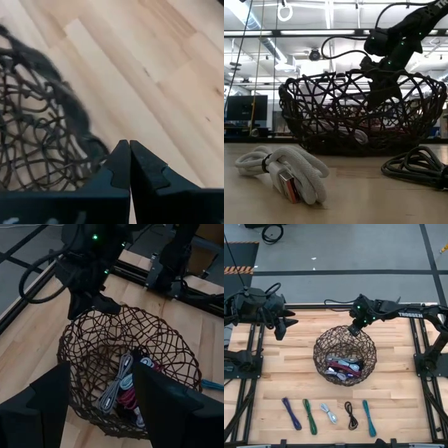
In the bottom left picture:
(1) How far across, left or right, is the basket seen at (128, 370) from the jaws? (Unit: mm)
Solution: Approximately 91 mm right.
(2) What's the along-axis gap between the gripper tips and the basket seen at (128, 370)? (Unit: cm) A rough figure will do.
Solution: 34 cm or so.
